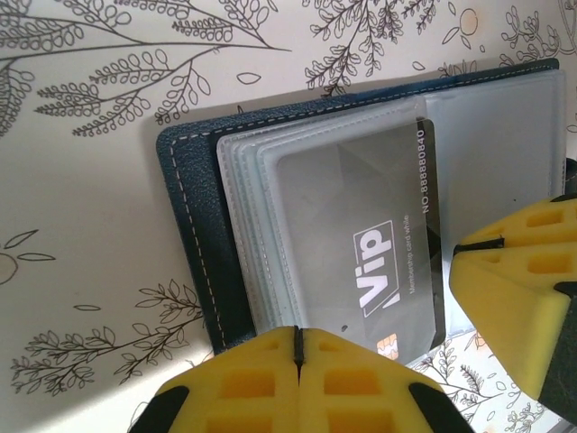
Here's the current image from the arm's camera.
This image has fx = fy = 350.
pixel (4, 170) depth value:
7.5 centimetres
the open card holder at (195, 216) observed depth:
8.9 centimetres
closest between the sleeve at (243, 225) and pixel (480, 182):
the sleeve at (243, 225)
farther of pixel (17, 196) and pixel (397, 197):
pixel (397, 197)
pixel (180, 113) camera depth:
8.9 centimetres
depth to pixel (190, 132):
8.6 centimetres
